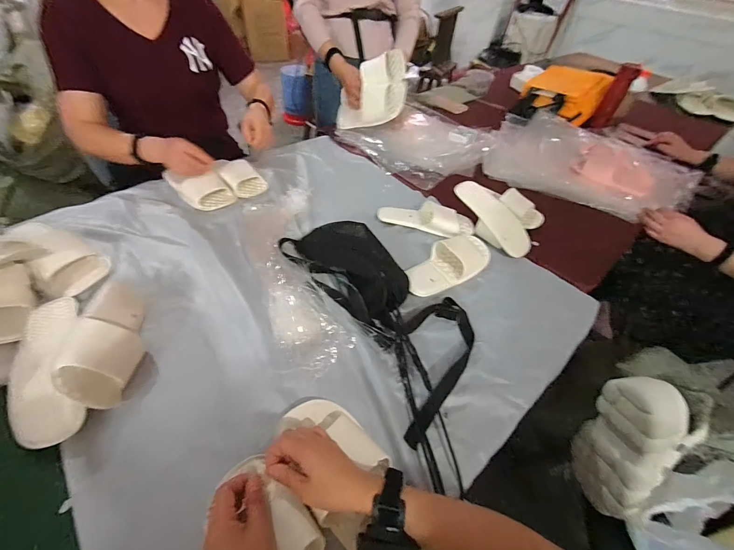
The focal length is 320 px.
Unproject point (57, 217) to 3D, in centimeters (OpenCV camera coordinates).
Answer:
(-68.8, -12.8, 71.3)

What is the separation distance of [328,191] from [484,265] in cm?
46.9

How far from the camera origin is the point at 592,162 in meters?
1.016

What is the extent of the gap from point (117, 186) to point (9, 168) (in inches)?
36.26

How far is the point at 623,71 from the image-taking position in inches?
47.03

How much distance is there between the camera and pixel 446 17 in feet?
7.027

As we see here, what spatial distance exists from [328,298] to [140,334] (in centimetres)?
32.3

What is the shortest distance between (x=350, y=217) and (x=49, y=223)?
2.160 feet

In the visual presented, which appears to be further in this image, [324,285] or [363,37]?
[363,37]

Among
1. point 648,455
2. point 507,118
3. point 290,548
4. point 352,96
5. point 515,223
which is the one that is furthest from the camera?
point 507,118

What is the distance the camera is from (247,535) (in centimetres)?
32.9

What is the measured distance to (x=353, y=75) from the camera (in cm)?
100.0

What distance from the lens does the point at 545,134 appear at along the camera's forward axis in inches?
43.49

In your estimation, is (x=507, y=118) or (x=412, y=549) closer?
(x=412, y=549)

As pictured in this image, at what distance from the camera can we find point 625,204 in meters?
0.891

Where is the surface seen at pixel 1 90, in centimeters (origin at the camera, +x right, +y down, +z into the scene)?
(-157.3, -79.3, 138.2)

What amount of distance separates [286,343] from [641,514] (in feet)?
2.147

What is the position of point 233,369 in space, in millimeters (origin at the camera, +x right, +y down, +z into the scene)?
(-218, 155, 526)

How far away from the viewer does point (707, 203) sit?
1.038 m

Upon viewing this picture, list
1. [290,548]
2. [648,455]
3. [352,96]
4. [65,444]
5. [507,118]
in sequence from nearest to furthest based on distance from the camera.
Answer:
[290,548]
[65,444]
[648,455]
[352,96]
[507,118]

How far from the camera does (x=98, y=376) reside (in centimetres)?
45.2

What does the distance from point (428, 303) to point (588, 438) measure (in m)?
0.389

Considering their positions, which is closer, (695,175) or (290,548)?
(290,548)
